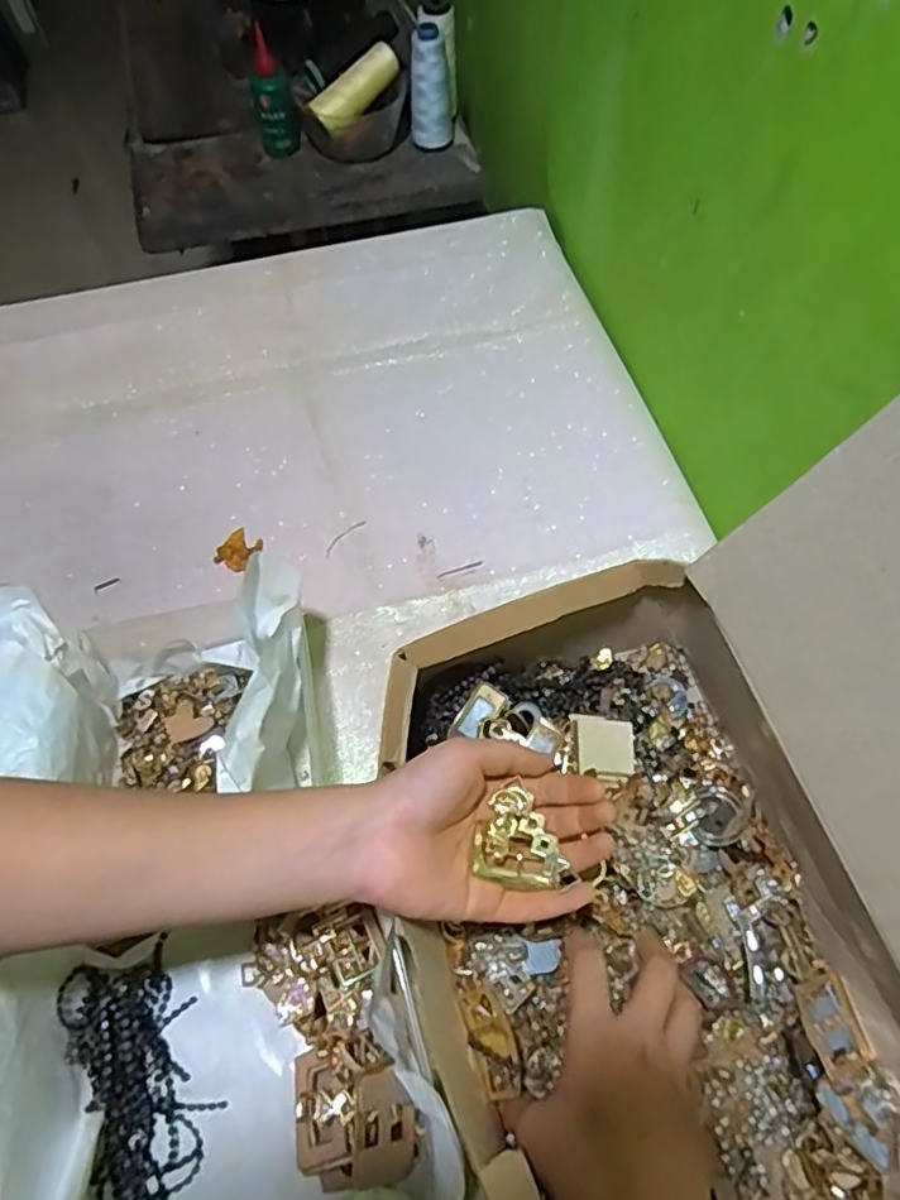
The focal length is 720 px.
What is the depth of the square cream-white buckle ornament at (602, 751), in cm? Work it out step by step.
Opposite edges: (602, 717), (602, 781)
True size: about 3.8 cm
Size in the image = 781 - 717 = 64 px
Depth = focal length * true size / size in the image = 720 * 3.8 / 64 = 42.8 cm
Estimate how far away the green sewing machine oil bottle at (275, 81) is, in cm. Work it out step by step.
Opposite edges: (254, 21), (288, 157)
True size: about 15.3 cm
Size in the image = sqrt((288 - 254)^2 + (157 - 21)^2) = 140 px
Depth = focal length * true size / size in the image = 720 * 15.3 / 140 = 78.7 cm
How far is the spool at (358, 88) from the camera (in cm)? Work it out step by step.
Opposite edges: (319, 123), (396, 55)
True size: about 11.4 cm
Size in the image = sqrt((396 - 319)^2 + (123 - 55)^2) = 103 px
Depth = focal length * true size / size in the image = 720 * 11.4 / 103 = 79.7 cm
